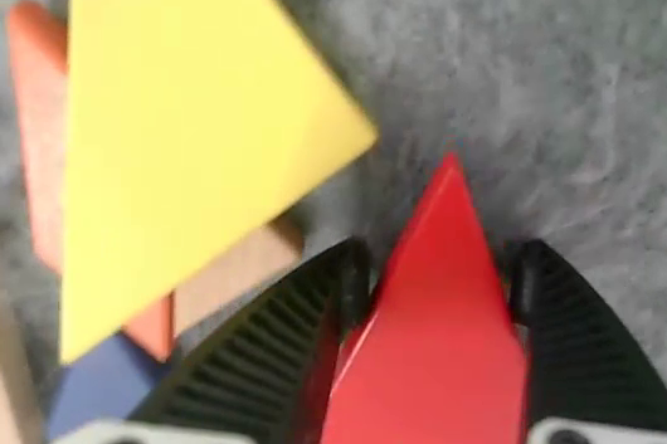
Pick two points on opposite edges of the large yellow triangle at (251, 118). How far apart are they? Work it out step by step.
Real span ≈ 4.8 cm
Endpoints: (68, 112), (370, 122)
Span in pixels = √((370 - 68)² + (122 - 112)²) = 302 px
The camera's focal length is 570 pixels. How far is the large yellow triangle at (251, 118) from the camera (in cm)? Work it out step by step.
Depth = focal length × real span / span in pixels = 570 × 4.8 / 302 = 9.1 cm
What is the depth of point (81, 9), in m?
0.085
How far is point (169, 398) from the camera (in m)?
0.081
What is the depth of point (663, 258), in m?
0.118
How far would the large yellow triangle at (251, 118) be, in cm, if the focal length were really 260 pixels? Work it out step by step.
Depth = focal length × real span / span in pixels = 260 × 4.8 / 302 = 4.1 cm
